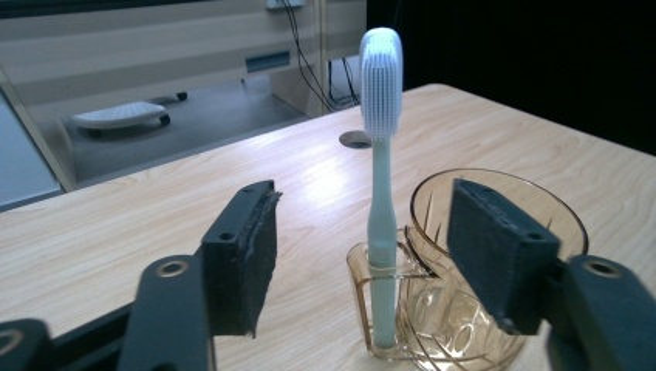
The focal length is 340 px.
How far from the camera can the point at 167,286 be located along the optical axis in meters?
0.060

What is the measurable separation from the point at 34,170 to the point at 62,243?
3.873 feet

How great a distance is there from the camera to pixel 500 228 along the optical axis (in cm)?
7.6

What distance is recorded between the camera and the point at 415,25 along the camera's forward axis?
1426 mm

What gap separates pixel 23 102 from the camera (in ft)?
3.549

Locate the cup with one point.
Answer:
(480,308)

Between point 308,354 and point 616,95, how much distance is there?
1161mm

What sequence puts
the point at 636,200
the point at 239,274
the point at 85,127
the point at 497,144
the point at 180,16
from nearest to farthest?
the point at 239,274 < the point at 636,200 < the point at 497,144 < the point at 180,16 < the point at 85,127

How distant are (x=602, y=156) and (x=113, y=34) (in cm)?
136.2

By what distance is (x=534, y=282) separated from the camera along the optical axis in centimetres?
7.1

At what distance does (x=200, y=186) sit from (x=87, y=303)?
0.146 metres

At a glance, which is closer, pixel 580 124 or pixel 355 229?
pixel 355 229

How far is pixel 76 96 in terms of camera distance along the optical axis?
1151 mm

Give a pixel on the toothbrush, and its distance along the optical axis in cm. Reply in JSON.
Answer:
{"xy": [381, 194], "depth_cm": 13.2}

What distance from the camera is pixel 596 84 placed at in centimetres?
97.1

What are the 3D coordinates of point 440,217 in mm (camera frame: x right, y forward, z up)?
(67, 201, -19)

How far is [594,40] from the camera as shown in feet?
3.085

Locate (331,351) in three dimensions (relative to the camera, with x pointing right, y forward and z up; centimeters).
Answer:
(0.2, 20.7, -10.3)

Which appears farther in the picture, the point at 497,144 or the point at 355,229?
the point at 497,144
